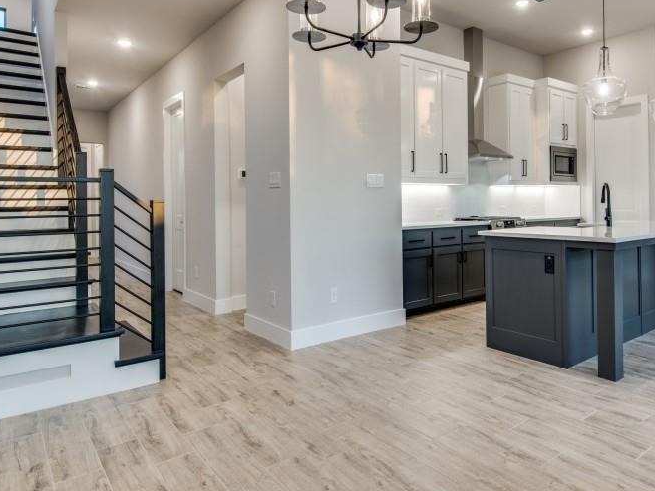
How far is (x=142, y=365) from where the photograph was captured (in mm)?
3378

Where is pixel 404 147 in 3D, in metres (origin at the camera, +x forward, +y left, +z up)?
(4.81, -0.79, 1.01)

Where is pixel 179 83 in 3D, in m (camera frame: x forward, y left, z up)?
(6.20, 1.84, 2.08)

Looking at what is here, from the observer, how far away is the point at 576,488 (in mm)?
1967

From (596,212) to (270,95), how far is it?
16.2ft

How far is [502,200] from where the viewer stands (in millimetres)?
6477

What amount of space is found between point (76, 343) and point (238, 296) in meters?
2.49

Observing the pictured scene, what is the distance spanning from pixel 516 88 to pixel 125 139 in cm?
665

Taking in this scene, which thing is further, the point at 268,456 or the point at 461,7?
the point at 461,7

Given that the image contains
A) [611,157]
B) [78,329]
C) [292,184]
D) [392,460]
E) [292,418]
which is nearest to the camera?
[392,460]

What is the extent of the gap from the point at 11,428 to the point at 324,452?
173 cm

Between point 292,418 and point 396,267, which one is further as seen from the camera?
point 396,267

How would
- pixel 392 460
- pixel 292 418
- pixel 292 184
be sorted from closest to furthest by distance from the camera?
pixel 392 460, pixel 292 418, pixel 292 184

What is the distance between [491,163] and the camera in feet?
20.2

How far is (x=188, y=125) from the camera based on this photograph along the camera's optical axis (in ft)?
19.3

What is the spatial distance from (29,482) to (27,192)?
13.0ft

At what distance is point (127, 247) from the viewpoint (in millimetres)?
8390

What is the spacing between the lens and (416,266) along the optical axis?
15.8 ft

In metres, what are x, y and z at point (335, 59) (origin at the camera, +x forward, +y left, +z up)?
(4.05, -0.08, 1.62)

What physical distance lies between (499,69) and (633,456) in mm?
5521

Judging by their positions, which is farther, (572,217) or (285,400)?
(572,217)

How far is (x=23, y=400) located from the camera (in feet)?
10.1

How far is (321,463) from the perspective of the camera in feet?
7.57
